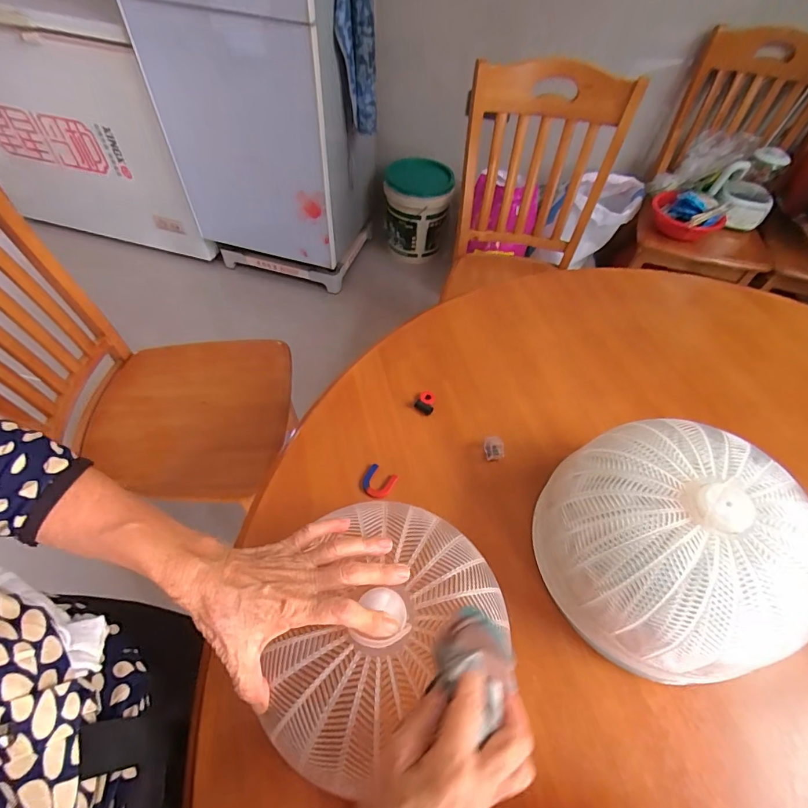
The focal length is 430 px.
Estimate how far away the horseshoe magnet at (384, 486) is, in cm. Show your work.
Edges: (378, 465), (363, 492)
Actual size ~ 3.8 cm
Size in pixels = sqrt((378 - 363)**2 + (492 - 465)**2) = 31 px
Distance = focal length * actual size / size in pixels = 430 * 3.8 / 31 = 52.7 cm
